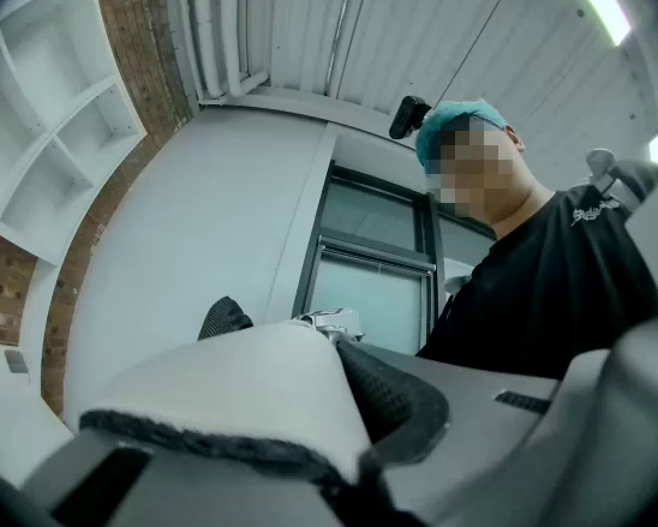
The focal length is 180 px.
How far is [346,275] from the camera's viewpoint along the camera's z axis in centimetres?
115.4

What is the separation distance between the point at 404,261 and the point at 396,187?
77.4 cm

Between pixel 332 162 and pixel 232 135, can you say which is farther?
pixel 332 162

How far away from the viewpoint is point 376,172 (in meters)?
1.479

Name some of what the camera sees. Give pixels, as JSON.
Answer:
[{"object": "white strap", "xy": [222, 399]}]

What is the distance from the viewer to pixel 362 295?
44.57 inches

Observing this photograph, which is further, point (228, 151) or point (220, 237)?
point (228, 151)

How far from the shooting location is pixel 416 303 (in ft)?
3.955

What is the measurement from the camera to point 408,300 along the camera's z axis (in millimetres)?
1199

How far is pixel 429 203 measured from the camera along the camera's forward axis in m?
1.486

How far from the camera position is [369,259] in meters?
1.177

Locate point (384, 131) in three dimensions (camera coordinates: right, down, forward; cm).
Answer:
(43.7, -103.0, 118.2)

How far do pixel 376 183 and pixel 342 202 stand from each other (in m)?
0.386

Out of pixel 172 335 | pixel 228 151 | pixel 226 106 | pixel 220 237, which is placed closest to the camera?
pixel 172 335

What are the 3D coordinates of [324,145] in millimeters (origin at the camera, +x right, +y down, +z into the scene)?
(-29, -785, 1073)

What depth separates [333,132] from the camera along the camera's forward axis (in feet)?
3.773

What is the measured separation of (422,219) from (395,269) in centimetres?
69.7

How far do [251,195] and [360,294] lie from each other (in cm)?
85.9
